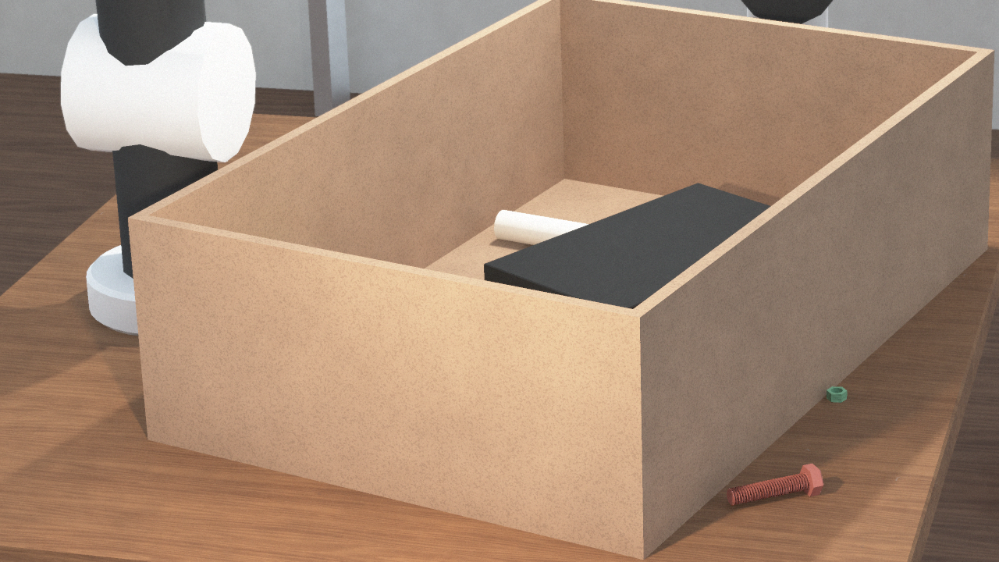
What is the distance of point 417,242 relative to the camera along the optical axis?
7.387ft

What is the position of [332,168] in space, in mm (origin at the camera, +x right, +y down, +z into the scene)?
(-127, -85, 2123)

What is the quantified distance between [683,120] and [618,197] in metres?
0.091

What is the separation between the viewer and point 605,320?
1748 millimetres

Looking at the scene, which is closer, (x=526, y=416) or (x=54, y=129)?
(x=526, y=416)

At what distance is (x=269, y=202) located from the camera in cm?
205.7

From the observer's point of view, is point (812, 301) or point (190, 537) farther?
point (812, 301)

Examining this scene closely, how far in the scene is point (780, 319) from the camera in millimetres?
1926

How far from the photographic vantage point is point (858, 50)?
2.259 m

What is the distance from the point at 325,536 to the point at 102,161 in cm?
346.3

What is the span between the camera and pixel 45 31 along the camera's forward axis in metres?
5.686

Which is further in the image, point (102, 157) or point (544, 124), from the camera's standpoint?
point (102, 157)

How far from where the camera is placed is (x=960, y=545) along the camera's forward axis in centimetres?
370.3

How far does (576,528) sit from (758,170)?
24.02 inches

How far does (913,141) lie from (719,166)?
0.303 meters

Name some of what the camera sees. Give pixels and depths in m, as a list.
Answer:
- nut (836, 394): 2.007 m

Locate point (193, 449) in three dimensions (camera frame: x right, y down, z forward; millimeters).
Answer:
(-216, 119, 1971)

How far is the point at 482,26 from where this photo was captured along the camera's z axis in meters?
5.423
